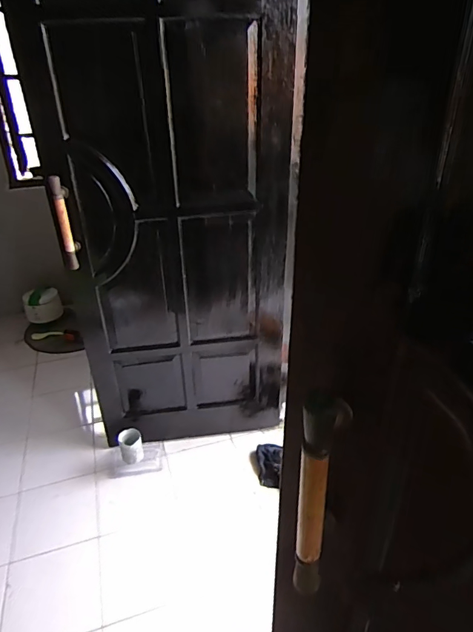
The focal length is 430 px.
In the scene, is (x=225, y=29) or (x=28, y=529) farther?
(x=28, y=529)

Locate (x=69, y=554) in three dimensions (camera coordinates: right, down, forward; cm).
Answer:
(-60.9, 86.7, 154.3)

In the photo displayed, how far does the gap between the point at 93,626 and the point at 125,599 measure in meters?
0.229

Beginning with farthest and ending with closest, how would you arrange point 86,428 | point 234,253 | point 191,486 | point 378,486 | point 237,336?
point 86,428, point 191,486, point 237,336, point 234,253, point 378,486

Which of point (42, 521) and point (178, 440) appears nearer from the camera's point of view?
point (42, 521)

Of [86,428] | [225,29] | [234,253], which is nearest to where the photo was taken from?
[225,29]

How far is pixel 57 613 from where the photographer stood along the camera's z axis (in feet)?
4.581

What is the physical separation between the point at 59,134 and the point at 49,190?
0.547ft

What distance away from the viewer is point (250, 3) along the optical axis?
3.842 feet

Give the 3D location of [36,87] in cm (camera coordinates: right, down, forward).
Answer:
(-57.1, -64.9, 119.0)

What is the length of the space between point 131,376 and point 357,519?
1.406m

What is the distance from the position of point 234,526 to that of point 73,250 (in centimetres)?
129.4

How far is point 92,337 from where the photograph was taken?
5.460ft

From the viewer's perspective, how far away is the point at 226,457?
1.914 metres

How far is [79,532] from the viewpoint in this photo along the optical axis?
1.646 meters

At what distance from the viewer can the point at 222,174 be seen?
1.361 m

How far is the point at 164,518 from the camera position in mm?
1784

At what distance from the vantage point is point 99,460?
1.952m

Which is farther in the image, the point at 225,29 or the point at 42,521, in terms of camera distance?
the point at 42,521

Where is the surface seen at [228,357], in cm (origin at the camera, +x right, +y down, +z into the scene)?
(-3.6, 17.1, 176.1)

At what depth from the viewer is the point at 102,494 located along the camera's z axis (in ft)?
5.745

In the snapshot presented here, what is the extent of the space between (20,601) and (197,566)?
0.645 meters

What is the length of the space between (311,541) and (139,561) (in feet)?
4.800
